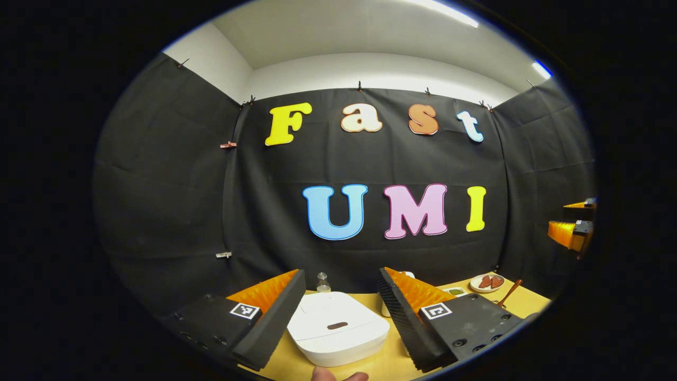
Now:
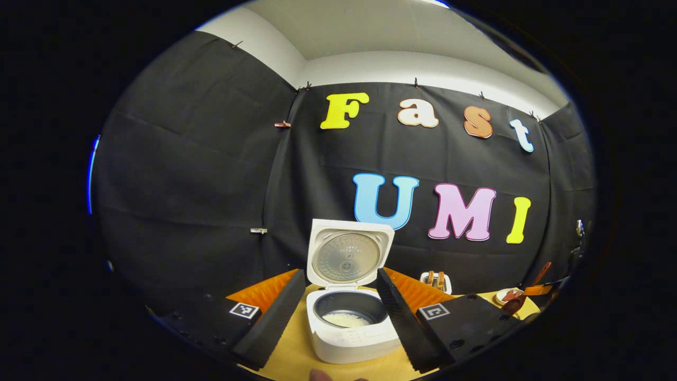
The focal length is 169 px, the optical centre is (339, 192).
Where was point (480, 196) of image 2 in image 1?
[430, 192]
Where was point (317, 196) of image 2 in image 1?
[271, 214]
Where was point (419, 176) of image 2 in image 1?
[367, 182]
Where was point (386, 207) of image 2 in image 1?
[339, 216]
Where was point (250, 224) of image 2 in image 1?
[214, 250]
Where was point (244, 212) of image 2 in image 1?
[206, 239]
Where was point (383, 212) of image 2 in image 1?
[337, 222]
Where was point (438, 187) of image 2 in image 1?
[387, 190]
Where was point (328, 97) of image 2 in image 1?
[271, 111]
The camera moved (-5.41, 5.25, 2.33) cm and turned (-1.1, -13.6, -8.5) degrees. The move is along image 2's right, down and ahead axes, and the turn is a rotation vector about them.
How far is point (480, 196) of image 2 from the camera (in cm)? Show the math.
In image 1: (430, 192)
Lens distortion: too large to triangulate
Depth by eye ≈ 65.1 cm
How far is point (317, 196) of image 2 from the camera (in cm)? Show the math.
In image 1: (271, 214)
Lens distortion: small
Corrected for the turn = (271, 214) rotated by (1.1, 13.6, 8.5) degrees = (312, 203)
Shift in y = 203 − 196 = 7 px, too small to triangulate
Depth by eye ≈ 90.5 cm
